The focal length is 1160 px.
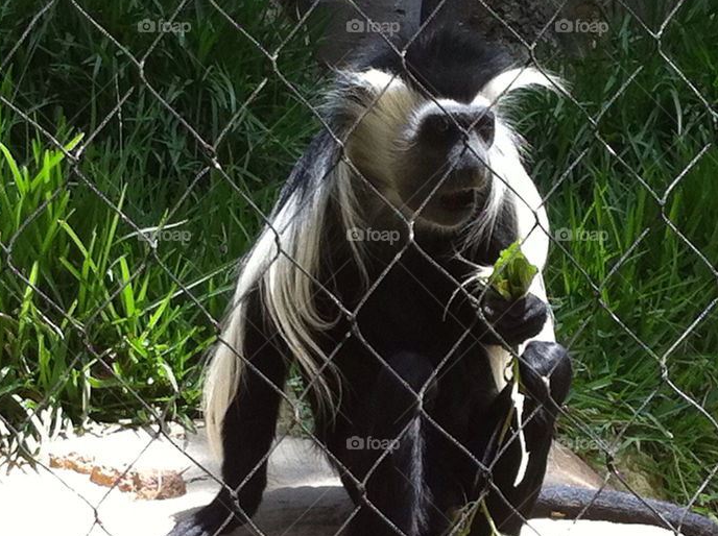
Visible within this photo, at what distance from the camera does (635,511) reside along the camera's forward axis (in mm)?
2674

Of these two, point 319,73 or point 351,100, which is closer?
point 351,100

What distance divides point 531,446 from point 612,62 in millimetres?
2563

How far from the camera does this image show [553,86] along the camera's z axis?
184cm

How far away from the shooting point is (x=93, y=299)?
2999 mm

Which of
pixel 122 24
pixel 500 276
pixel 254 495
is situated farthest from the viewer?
pixel 122 24

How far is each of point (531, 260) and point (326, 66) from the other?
2.12 meters

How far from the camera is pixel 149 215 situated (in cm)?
340

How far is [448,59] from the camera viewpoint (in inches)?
91.4

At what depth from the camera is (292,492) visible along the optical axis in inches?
105

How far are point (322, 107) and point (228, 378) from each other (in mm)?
579

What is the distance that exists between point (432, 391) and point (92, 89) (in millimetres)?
1998

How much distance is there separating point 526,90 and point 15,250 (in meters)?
1.57

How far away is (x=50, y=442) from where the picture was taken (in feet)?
9.40

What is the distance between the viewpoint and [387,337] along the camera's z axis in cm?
227

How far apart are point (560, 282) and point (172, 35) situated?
1.48m

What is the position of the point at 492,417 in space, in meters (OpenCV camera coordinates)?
(0.26, 0.29, 2.24)

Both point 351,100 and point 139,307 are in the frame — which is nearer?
point 351,100

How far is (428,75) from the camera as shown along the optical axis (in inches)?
91.2

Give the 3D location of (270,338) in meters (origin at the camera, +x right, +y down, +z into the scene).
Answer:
(-0.17, 0.14, 2.26)

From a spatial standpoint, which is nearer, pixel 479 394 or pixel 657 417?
pixel 479 394

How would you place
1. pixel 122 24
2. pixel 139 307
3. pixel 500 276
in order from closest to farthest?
pixel 500 276, pixel 139 307, pixel 122 24

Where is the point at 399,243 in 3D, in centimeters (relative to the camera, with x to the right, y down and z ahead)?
(8, -5, 225)
